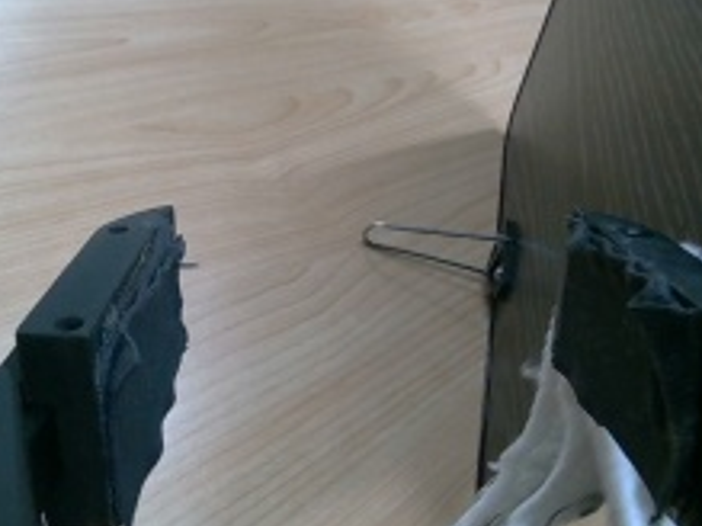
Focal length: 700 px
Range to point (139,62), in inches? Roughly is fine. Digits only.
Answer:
13
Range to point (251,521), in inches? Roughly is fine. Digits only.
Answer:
9
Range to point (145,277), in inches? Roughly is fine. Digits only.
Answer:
3
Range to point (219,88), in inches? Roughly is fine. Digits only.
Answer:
14
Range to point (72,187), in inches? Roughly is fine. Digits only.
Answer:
11
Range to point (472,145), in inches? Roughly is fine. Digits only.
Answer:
17
